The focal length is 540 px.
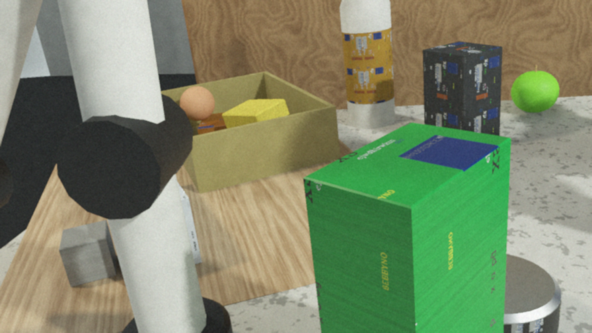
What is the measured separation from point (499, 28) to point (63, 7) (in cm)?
95.2

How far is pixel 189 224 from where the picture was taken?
510 mm

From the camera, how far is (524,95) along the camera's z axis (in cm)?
80.4

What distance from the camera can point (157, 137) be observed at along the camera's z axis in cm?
30.7

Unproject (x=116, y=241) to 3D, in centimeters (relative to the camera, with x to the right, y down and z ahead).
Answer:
(-11.4, 4.8, 33.9)

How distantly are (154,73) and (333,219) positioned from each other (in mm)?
141

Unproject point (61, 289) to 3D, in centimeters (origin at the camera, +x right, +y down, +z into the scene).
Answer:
(-22.4, 11.8, 51.1)

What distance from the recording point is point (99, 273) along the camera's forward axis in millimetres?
517

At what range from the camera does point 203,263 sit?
527 millimetres

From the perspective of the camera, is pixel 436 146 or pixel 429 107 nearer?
pixel 436 146

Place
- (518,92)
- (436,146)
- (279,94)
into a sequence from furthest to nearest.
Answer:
1. (279,94)
2. (518,92)
3. (436,146)

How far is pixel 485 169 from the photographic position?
26.4cm

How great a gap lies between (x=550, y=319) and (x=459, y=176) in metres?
0.182

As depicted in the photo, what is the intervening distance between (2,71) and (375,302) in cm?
26.6

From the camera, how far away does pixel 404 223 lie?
225mm

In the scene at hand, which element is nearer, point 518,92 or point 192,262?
point 192,262

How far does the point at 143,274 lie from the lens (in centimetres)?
34.1
